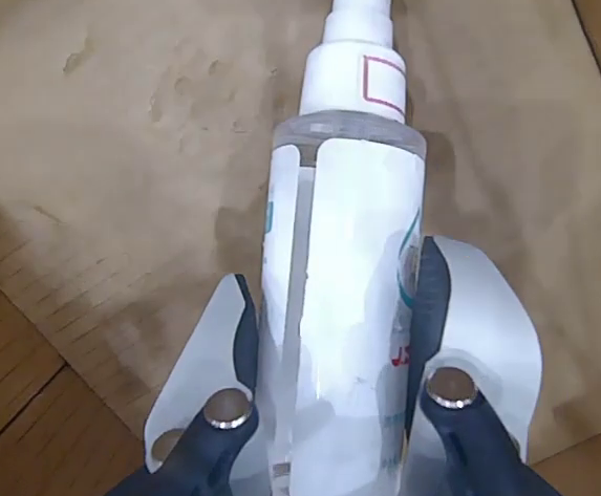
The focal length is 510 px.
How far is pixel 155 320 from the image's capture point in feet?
0.66

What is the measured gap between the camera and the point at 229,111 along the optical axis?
0.17m

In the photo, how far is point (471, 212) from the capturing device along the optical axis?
18.0cm

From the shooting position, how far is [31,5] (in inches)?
6.62

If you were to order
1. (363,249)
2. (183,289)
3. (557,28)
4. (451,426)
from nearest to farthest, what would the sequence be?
(451,426), (363,249), (557,28), (183,289)

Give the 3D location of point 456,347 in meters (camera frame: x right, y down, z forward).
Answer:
(0.028, 0.020, 0.090)

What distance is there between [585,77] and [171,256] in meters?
0.16

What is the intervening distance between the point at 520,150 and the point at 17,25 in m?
0.17

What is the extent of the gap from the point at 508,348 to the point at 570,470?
6.01 inches

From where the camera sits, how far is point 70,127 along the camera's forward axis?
0.591 ft

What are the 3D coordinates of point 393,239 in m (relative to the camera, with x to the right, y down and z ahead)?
(0.019, 0.000, 0.104)

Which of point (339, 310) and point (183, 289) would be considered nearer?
point (339, 310)

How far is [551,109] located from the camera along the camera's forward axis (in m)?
0.17

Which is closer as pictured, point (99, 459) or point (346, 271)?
point (346, 271)

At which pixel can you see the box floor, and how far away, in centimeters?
(138, 48), 17.0 centimeters

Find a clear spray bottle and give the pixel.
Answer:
(340, 237)

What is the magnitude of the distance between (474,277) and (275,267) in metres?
0.04

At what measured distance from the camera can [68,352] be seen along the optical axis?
0.685 ft

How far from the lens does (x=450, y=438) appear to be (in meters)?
0.08
